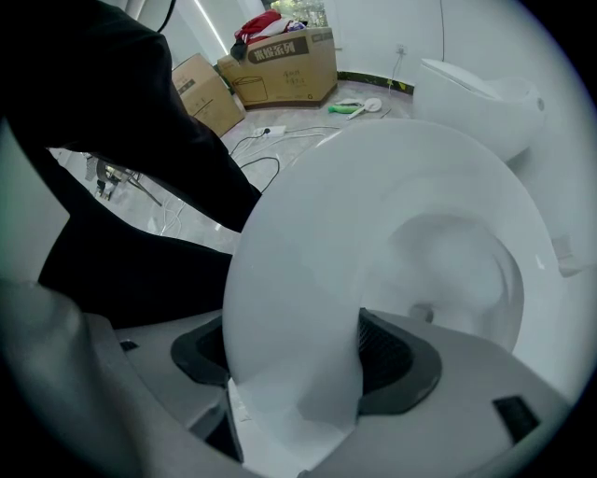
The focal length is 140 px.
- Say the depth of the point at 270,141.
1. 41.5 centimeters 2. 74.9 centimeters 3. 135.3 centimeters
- 2
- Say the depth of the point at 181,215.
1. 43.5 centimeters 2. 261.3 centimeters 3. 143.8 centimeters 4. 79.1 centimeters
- 4
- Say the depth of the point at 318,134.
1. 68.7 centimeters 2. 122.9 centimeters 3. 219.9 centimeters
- 1
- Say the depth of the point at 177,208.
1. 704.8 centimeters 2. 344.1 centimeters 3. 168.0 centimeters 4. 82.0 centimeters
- 4
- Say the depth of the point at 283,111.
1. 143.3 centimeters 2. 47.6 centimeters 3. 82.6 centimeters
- 3
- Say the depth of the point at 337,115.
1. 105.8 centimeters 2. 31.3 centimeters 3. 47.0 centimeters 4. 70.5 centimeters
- 4
